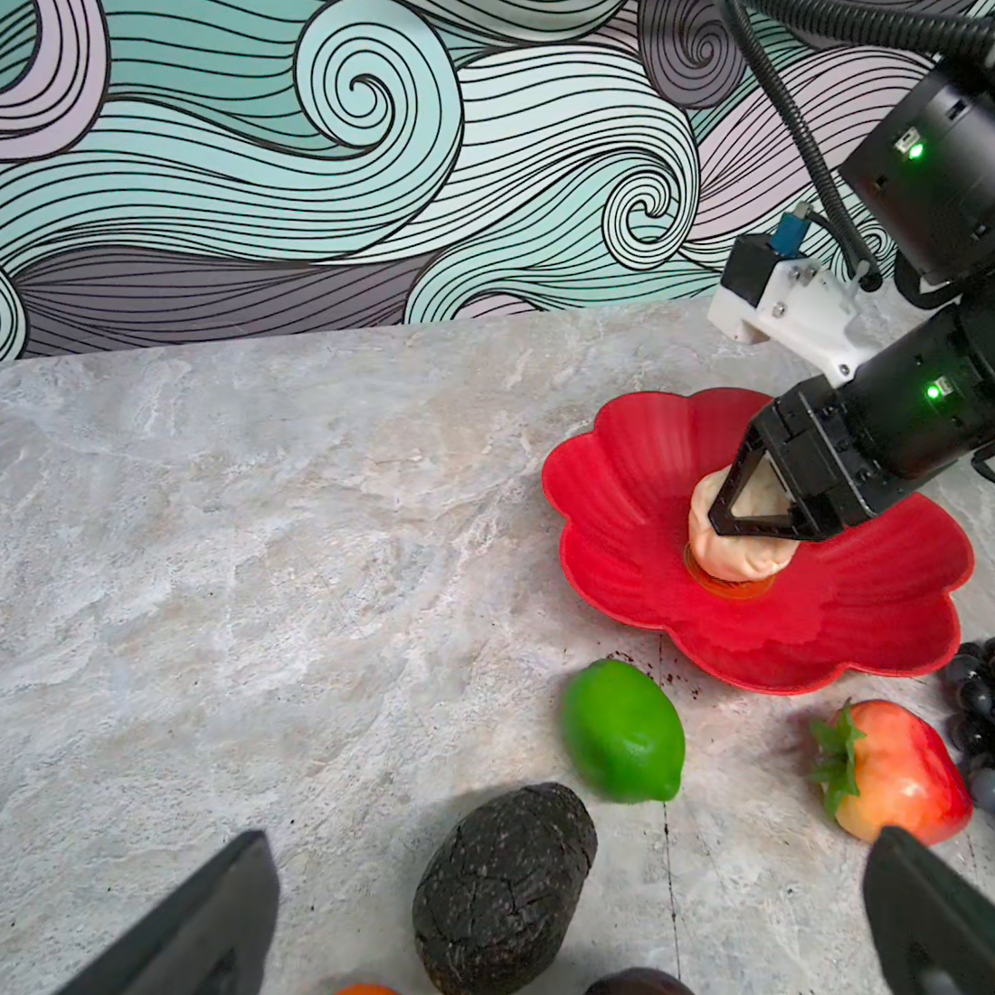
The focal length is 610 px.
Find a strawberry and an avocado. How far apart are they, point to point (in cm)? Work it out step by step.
Strawberry: at (886, 772), depth ≈ 26.0 cm
Avocado: at (501, 886), depth ≈ 21.1 cm
Gap in the image plane ≈ 16.0 cm
Depth gap = 26.0 − 21.1 = 4.9 cm
Distance = √(gap in the image plane² + depth gap²) = √(16.0² + 4.9²) = 16.7 cm
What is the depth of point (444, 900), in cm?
21.1
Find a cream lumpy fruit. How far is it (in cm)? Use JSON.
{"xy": [736, 558], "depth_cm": 35.7}
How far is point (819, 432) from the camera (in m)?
0.272
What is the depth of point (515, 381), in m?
0.557
